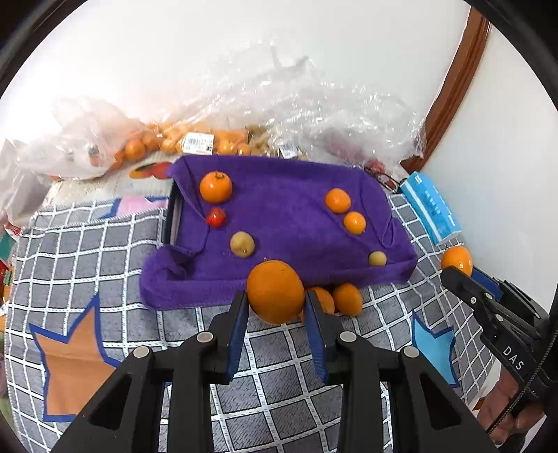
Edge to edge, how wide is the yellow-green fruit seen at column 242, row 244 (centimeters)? 2.9 cm.
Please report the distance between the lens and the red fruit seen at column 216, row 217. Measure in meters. 0.244 m.
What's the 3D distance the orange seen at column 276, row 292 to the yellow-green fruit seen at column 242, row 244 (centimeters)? 12.6 cm.
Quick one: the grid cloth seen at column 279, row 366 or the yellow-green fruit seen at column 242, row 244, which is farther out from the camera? The yellow-green fruit.
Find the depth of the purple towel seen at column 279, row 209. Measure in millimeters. 300 mm.
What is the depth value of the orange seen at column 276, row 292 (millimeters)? 108 mm.
